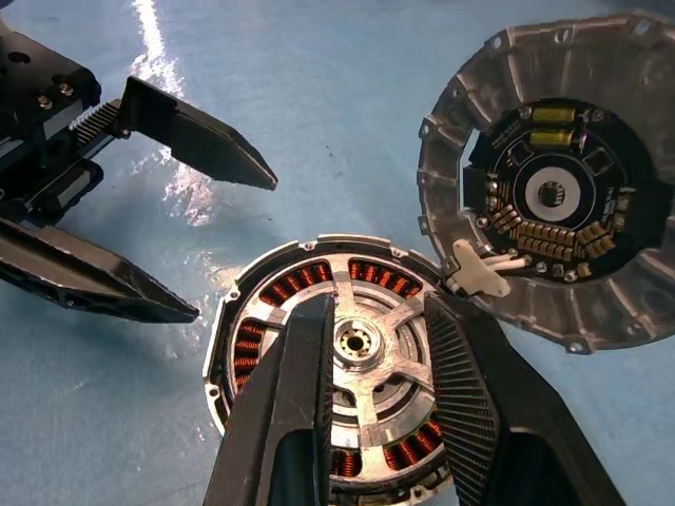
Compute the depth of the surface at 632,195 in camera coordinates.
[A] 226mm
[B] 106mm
B
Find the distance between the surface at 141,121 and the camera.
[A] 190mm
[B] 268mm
A
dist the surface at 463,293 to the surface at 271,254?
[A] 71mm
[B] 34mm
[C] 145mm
A
